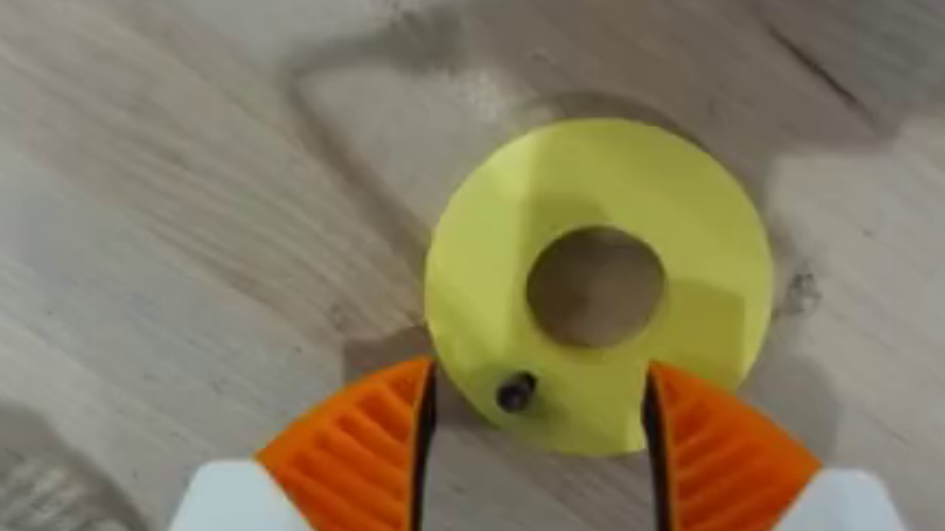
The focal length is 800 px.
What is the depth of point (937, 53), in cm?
20.0
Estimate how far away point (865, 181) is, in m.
0.21
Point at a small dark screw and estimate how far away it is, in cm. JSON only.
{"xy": [517, 390], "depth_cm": 20.9}
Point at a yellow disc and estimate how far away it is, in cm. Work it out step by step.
Pixel: (588, 173)
Endpoints: (451, 375), (739, 187)
Size in the image = √((739 − 451)² + (375 − 187)²) = 344 px
Physical size ≈ 8.8 cm
Distance from the camera = focal length × physical size / size in the image = 800 × 8.8 / 344 = 20.5 cm
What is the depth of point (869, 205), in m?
0.21
